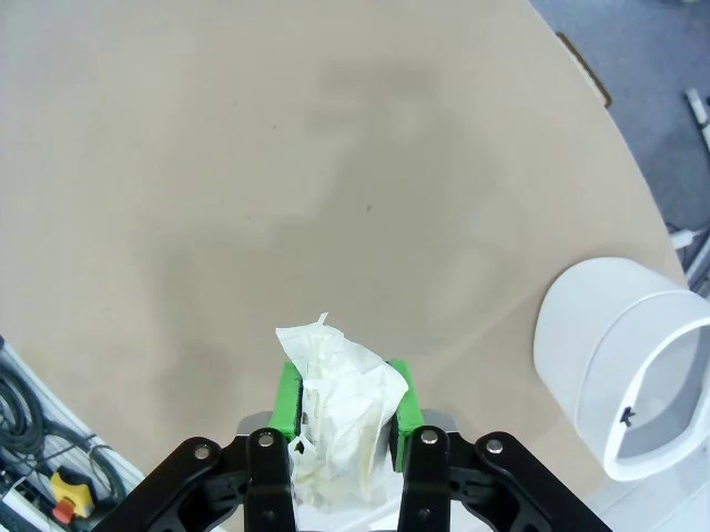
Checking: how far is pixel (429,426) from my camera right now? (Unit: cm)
~10.3 cm
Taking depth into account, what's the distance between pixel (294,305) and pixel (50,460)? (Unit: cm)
~70.0 cm
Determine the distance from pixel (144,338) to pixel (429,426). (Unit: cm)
~30.7 cm
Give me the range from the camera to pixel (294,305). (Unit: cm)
~31.7 cm
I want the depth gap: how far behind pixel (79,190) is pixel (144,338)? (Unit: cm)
~4.6 cm
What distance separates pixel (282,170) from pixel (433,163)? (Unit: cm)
~11.0 cm
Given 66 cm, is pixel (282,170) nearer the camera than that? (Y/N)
Y
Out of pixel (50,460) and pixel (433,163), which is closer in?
pixel (433,163)
